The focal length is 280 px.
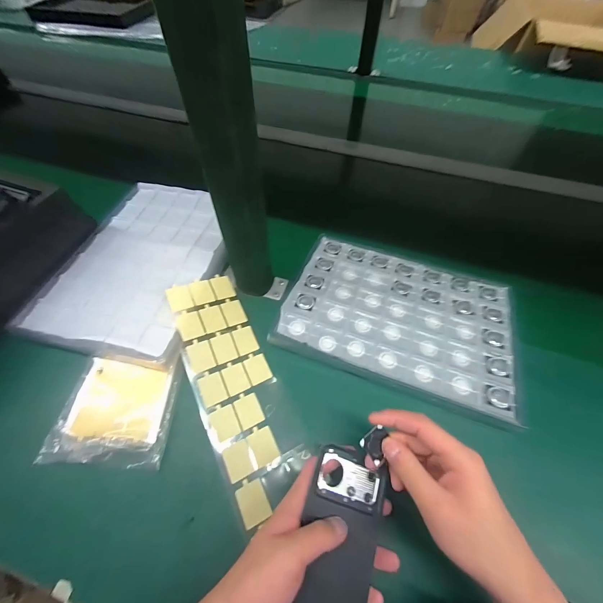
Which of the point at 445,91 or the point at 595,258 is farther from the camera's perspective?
the point at 445,91

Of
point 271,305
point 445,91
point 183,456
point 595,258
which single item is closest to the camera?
point 183,456

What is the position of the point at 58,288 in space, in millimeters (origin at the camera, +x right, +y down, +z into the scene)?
(-347, -18, 392)

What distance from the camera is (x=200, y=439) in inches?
12.06

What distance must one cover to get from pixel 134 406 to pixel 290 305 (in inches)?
8.74

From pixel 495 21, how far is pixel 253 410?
6.463 ft

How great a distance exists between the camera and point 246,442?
307mm

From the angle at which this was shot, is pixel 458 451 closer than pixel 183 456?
Yes

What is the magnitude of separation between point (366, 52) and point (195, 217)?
0.816 m

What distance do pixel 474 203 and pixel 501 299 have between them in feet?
2.148

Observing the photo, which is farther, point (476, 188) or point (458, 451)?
point (476, 188)

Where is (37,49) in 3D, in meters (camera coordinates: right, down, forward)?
(-1.018, -0.974, 1.064)

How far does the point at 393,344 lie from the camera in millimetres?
364

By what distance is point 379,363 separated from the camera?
348 millimetres

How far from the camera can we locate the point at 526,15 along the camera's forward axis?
3.955ft

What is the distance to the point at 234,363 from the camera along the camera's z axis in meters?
0.351

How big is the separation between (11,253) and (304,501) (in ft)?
1.488

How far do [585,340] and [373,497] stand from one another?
0.764 meters

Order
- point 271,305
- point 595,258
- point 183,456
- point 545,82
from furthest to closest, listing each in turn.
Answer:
point 545,82
point 595,258
point 271,305
point 183,456

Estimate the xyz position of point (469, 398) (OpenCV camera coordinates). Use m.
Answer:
(0.199, 0.115, 0.327)

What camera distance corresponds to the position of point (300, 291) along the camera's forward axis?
40.8 centimetres

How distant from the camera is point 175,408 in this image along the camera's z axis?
0.320 meters

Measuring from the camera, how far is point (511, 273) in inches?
34.62
